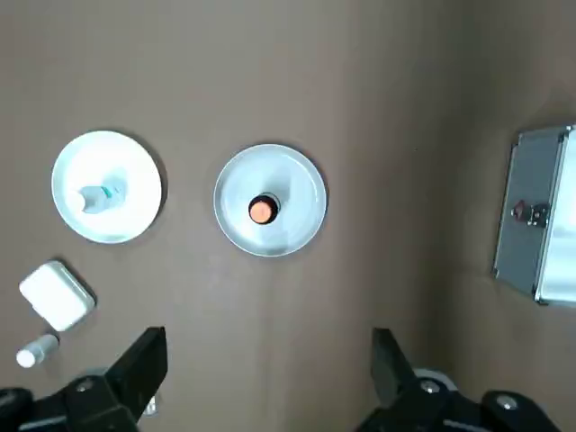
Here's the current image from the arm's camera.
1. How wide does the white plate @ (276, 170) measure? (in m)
Around 0.19 meters.
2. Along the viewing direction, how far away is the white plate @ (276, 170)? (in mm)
Around 578 millimeters.
